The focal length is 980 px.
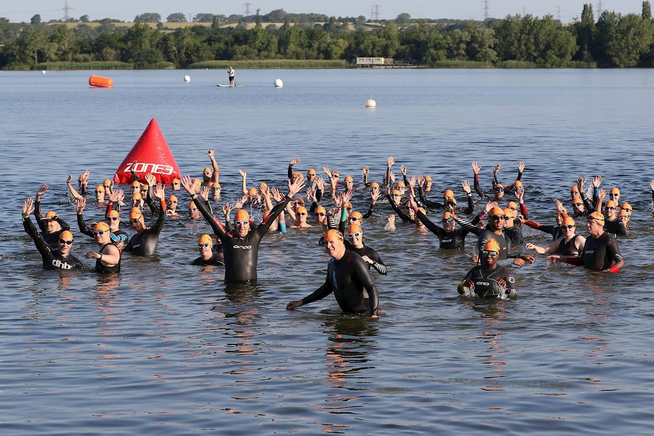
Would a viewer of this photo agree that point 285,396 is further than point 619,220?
No

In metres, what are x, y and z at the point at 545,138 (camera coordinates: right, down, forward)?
(11.70, -4.24, 52.73)

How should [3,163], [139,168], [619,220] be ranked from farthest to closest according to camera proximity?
[3,163] → [139,168] → [619,220]

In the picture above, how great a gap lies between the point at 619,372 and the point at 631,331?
7.51 ft

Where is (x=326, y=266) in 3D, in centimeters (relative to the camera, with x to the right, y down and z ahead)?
(-2, 99, 2028)

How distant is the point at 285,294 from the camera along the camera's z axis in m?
17.7

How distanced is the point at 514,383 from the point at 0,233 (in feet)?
54.0

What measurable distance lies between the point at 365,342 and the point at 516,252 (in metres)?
7.31

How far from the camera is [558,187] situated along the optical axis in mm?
33239

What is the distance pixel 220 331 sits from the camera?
14997 millimetres

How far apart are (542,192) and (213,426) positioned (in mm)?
22869

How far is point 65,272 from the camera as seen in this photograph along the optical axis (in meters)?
19.4

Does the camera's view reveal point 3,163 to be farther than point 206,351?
Yes

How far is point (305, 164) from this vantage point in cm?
4118

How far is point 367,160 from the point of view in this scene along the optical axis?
4265cm

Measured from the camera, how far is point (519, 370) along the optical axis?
12665mm

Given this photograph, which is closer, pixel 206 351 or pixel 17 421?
pixel 17 421

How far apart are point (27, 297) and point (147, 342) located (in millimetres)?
4155

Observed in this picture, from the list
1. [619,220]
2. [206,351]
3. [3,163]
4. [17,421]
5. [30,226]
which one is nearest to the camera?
[17,421]

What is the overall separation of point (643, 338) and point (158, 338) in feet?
23.3

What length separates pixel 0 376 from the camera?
12673 millimetres

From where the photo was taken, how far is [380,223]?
25.8 metres

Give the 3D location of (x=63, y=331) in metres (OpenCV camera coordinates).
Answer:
(-4.02, 1.73, 15.02)
